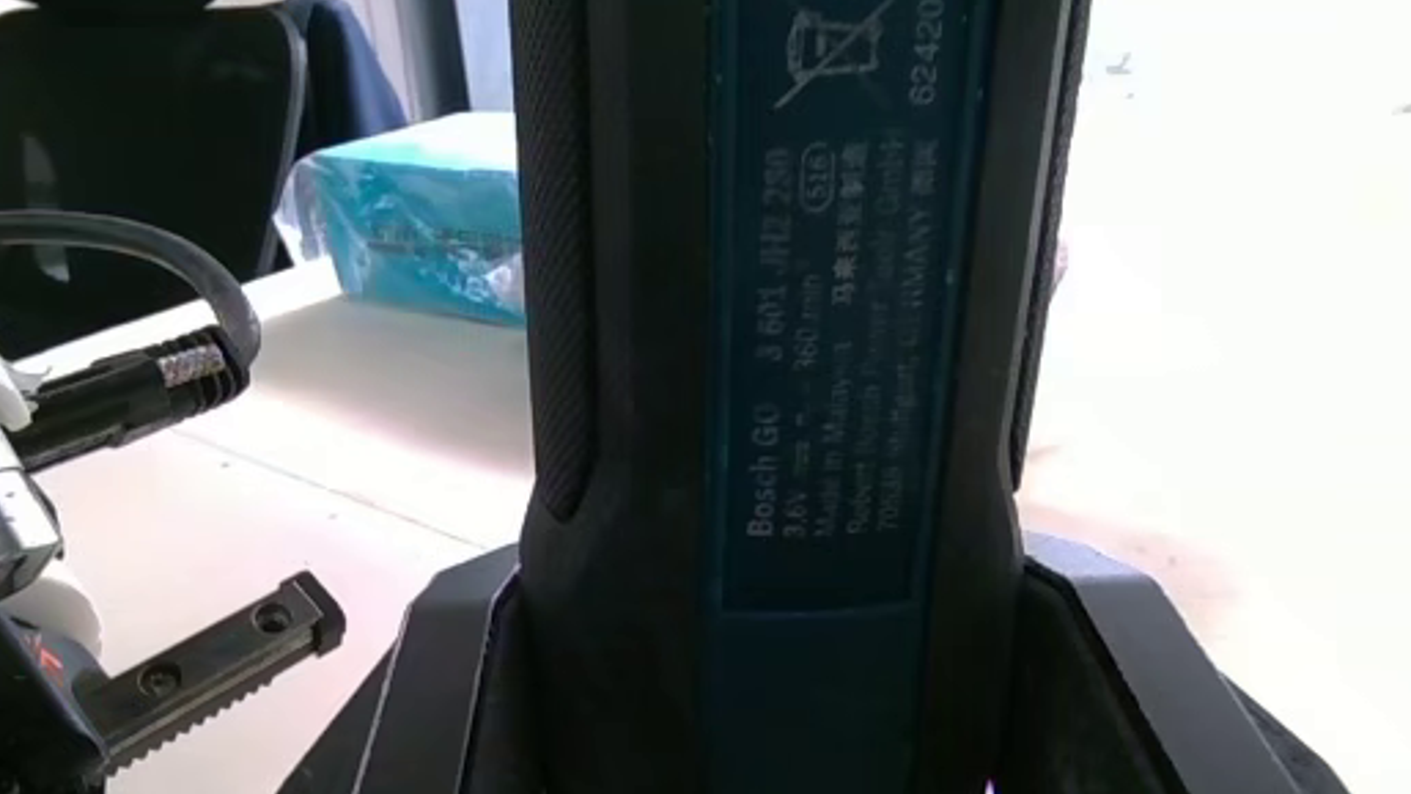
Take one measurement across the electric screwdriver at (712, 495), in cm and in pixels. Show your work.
Actual size ≈ 3.2 cm
Edges: (533, 495), (1011, 495)
Size in pixels = 1011 − 533 = 478 px
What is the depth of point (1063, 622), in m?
0.07
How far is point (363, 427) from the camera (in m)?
0.50
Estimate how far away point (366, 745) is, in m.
0.07
